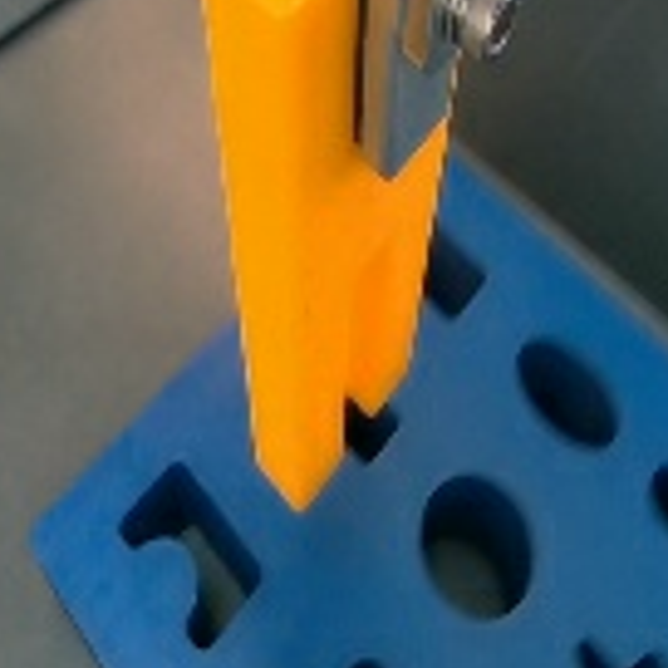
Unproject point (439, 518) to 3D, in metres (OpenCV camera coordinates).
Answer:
(0.044, 0.057, 0.331)

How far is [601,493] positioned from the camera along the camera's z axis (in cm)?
30.7

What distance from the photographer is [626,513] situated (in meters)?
0.304

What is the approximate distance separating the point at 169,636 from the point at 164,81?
269mm

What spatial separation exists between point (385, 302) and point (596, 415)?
0.544ft

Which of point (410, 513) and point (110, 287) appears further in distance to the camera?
point (110, 287)

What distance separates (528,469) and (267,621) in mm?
110

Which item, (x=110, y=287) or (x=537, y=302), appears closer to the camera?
(x=537, y=302)

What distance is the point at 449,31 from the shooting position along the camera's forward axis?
0.118m

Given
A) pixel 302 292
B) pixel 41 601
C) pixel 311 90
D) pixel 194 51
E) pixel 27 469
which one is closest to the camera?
pixel 311 90

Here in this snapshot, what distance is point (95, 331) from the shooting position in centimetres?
38.3

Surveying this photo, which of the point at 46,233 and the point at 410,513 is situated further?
the point at 46,233

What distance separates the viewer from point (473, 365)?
32.8 cm

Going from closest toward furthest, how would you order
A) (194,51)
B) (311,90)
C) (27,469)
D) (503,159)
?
(311,90) → (27,469) → (503,159) → (194,51)

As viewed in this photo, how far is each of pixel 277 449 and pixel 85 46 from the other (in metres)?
0.323

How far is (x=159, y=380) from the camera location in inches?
14.71

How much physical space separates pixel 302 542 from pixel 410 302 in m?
0.105

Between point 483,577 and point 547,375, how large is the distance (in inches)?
2.84

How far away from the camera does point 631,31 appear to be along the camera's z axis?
1.178 feet

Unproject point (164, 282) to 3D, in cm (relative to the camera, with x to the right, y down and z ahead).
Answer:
(-8.8, -2.1, 39.7)

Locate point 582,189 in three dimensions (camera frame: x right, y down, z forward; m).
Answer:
(0.131, -0.058, 0.406)

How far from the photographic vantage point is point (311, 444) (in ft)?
0.719

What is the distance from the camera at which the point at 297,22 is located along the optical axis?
11.6 cm
